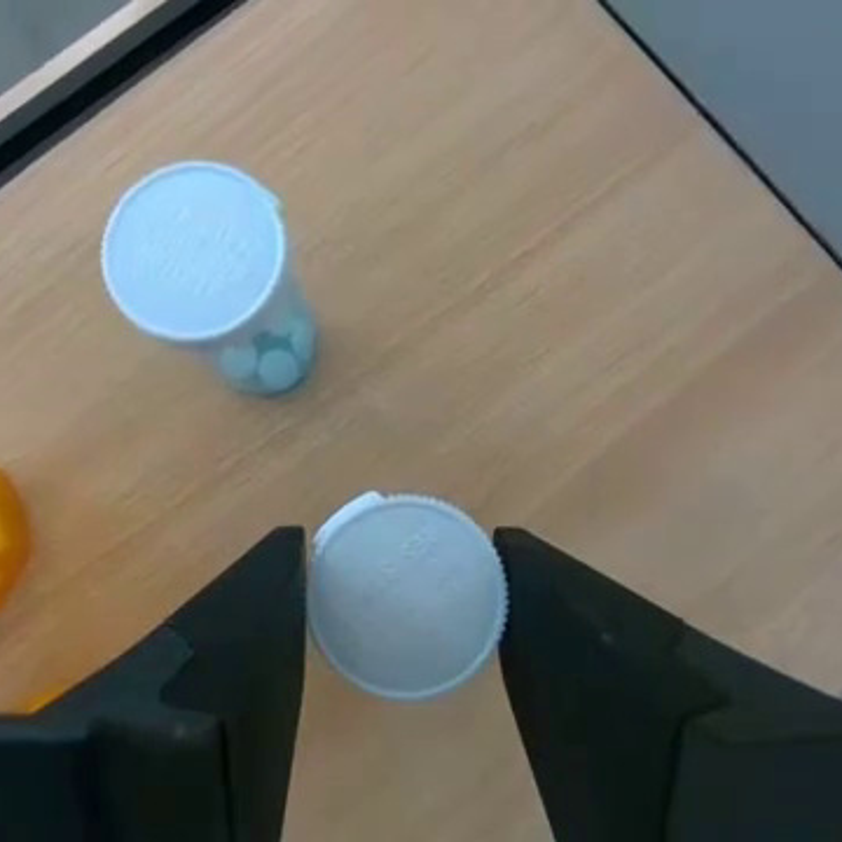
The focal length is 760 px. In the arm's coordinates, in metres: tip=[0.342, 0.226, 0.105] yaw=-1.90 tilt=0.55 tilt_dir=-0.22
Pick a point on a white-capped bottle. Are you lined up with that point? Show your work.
White-capped bottle: pixel (401, 595)
Going straight down, the gripper lands at: (402, 560)
Gap right in the image ≈ -0.001 m
Gap up in the image ≈ -0.004 m
Image right, in the arm's axes = (cos(yaw), sin(yaw)) = (cos(-1.90), sin(-1.90)) = (-0.323, -0.946)
Image up, in the arm's axes = (-sin(yaw), cos(yaw)) = (0.946, -0.323)
Move = gap right × image right + gap up × image up = -0.001 × (-0.323, -0.946) + (-0.004) × (0.946, -0.323) = (-0.003, 0.002) m
Goal = tip + move = (0.342, 0.226) + (-0.003, 0.002) = (0.339, 0.228) m
Distance to move = √((-0.003)² + 0.002²) = 0.004 m
Lined up (within 0.02 m)? 0.004 < 0.02, so yes
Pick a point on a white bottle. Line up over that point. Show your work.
White bottle: pixel (199, 265)
Going straight down, the gripper lands at: (402, 560)
Gap right in the image ≈ -0.026 m
Gap up in the image ≈ 0.040 m
Image right, in the arm's axes = (cos(yaw), sin(yaw)) = (cos(-1.90), sin(-1.90)) = (-0.323, -0.946)
Image up, in the arm's axes = (-sin(yaw), cos(yaw)) = (0.946, -0.323)
Move = gap right × image right + gap up × image up = -0.026 × (-0.323, -0.946) + 0.040 × (0.946, -0.323) = (0.046, 0.012) m
Goal = tip + move = (0.342, 0.226) + (0.046, 0.012) = (0.388, 0.238) m
Distance to move = √(0.046² + 0.012²) = 0.048 m
Lined up already (within 0.02 m)? 0.048 ≥ 0.02, so no
